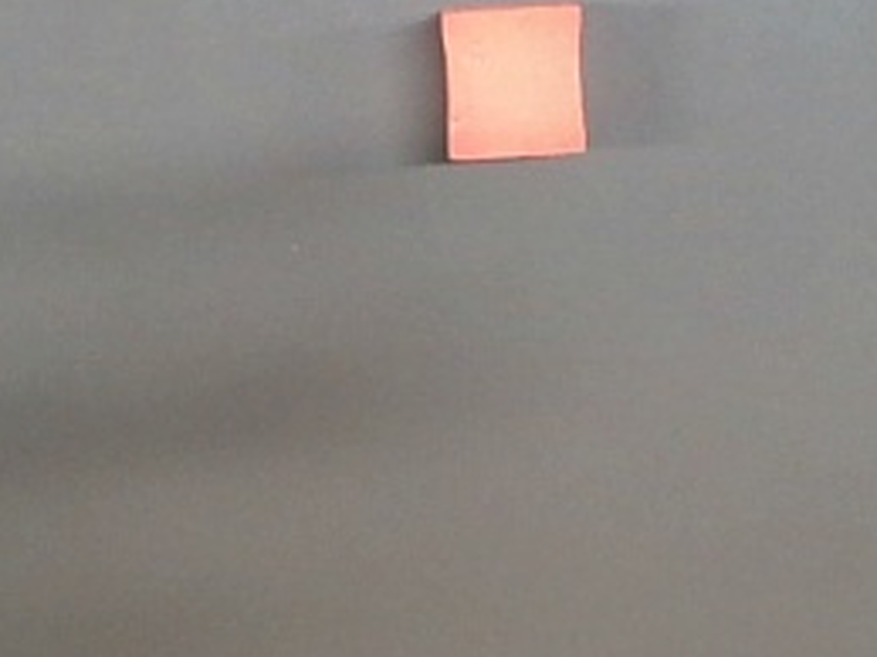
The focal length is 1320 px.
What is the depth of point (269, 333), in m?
0.635
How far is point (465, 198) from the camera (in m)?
0.620
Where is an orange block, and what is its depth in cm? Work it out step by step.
Pixel: (509, 55)
Endpoints: (510, 9), (518, 158)
Apparent size = sqrt((518 - 510)**2 + (158 - 9)**2) = 149 px
Real size ~ 6.7 cm
Distance from the camera = focal length * real size / apparent size = 1320 * 6.7 / 149 = 59.4 cm
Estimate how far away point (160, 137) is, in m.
0.616
